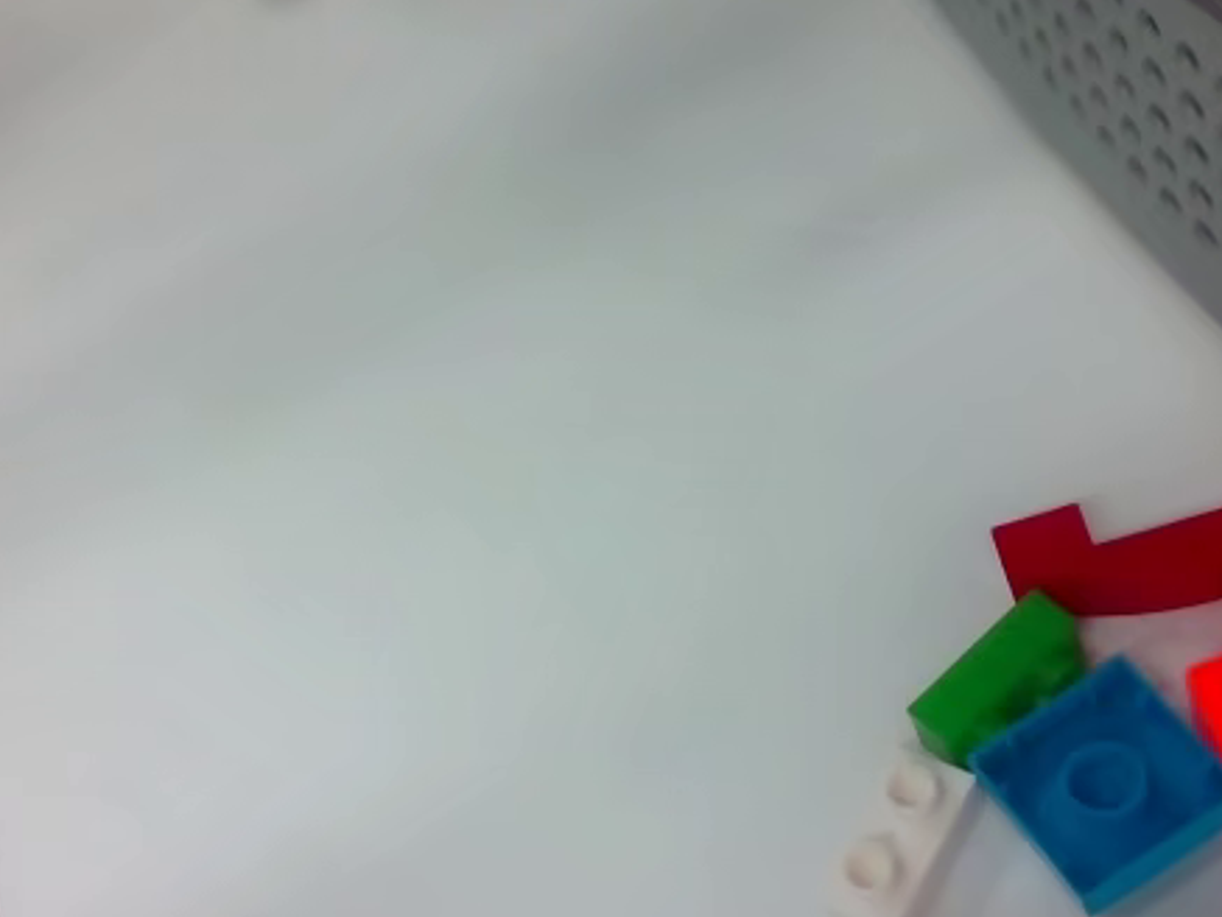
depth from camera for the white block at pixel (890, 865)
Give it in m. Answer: 0.30 meters
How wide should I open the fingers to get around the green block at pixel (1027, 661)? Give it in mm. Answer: 14 millimeters
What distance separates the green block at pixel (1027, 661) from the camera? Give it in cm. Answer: 29 centimeters
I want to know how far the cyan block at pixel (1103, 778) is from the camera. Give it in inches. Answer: 11 inches
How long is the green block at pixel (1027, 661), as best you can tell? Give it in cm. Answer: 3 centimeters
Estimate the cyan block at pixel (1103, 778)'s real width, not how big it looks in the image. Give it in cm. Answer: 3 centimeters
